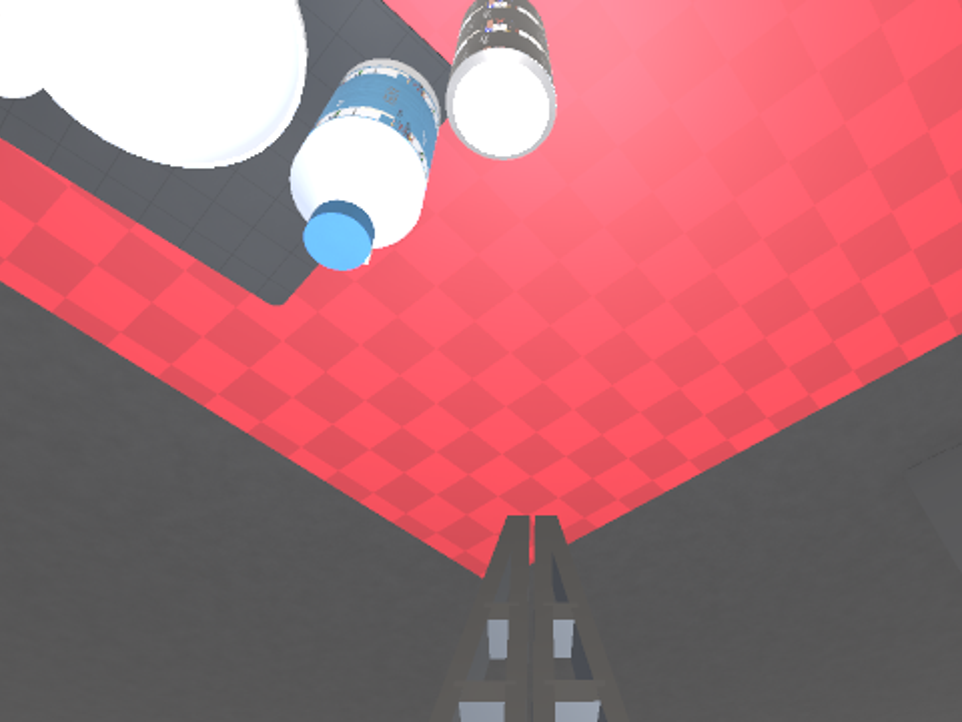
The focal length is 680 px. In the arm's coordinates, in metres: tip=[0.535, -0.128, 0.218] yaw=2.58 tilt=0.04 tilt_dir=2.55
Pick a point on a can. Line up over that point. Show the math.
Can: at (502, 81)
Where the gripper would land: (517, 63)
Gap right in the image ~ -0.007 m
Gap up in the image ~ -0.008 m
Image right, in the arm's axes = (cos(yaw), sin(yaw)) = (cos(2.58), sin(2.58)) = (-0.846, 0.533)
Image up, in the arm's axes = (-sin(yaw), cos(yaw)) = (-0.533, -0.846)
Move = gap right * image right + gap up * image up = -0.007 * (-0.846, 0.533) + (-0.008) * (-0.533, -0.846) = (0.010, 0.003) m
Target = tip + move = (0.535, -0.128) + (0.010, 0.003) = (0.545, -0.125) m
Length of the move = sqrt(0.010**2 + 0.003**2) = 0.010 m
Lined up before the move (within 0.02 m)? 0.010 < 0.02, so yes
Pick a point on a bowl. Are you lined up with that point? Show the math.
Bowl: at (169, 71)
Where the gripper would land: (517, 63)
Gap right in the image ~ -0.213 m
Gap up in the image ~ -0.043 m
Image right, in the arm's axes = (cos(yaw), sin(yaw)) = (cos(2.58), sin(2.58)) = (-0.846, 0.533)
Image up, in the arm's axes = (-sin(yaw), cos(yaw)) = (-0.533, -0.846)
Move = gap right * image right + gap up * image up = -0.213 * (-0.846, 0.533) + (-0.043) * (-0.533, -0.846) = (0.203, -0.077) m
Target = tip + move = (0.535, -0.128) + (0.203, -0.077) = (0.738, -0.205) m
Length of the move = sqrt(0.203**2 + (-0.077)**2) = 0.217 m
Lined up (within 0.02 m)? 0.217 >= 0.02, so no
